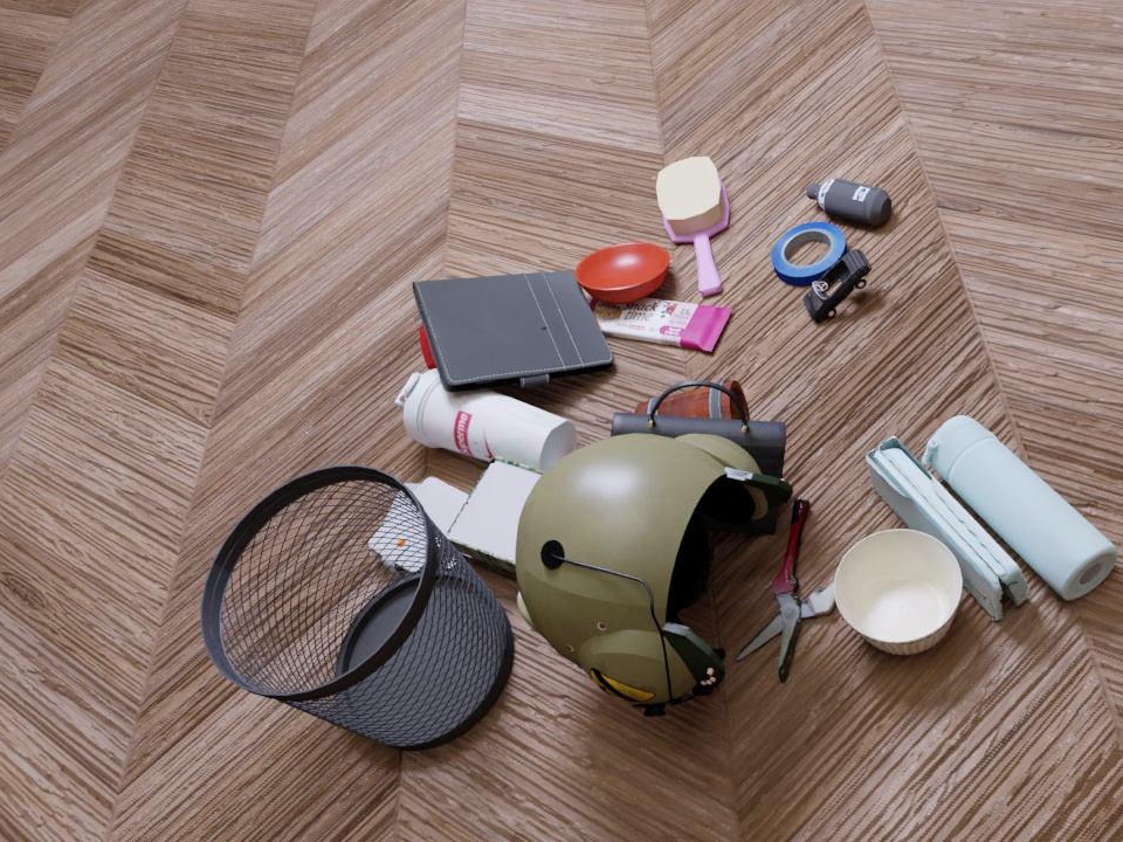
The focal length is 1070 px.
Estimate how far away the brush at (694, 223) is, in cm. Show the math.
Opposite edges: (680, 159), (718, 293)
Actual span parallel to the image plane ≈ 18.0 cm
Span in pixels = sqrt((718 - 680)^2 + (293 - 159)^2) = 139 px
Depth = focal length * actual span / span in pixels = 1070 * 18.0 / 139 = 138.6 cm
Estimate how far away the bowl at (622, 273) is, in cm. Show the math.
Opposite edges: (574, 277), (670, 258)
Actual span parallel to the image plane ≈ 12.4 cm
Span in pixels = sqrt((670 - 574)^2 + (277 - 258)^2) = 98 px
Depth = focal length * actual span / span in pixels = 1070 * 12.4 / 98 = 135.4 cm
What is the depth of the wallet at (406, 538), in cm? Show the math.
Opposite edges: (441, 480), (388, 566)
Actual span parallel to the image plane ≈ 11.6 cm
Span in pixels = sqrt((441 - 388)^2 + (566 - 480)^2) = 101 px
Depth = focal length * actual span / span in pixels = 1070 * 11.6 / 101 = 122.9 cm
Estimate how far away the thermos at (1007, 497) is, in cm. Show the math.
Opposite edges: (938, 427), (1100, 584)
Actual span parallel to the image plane ≈ 21.4 cm
Span in pixels = sqrt((1100 - 938)^2 + (584 - 427)^2) = 226 px
Depth = focal length * actual span / span in pixels = 1070 * 21.4 / 226 = 101.3 cm
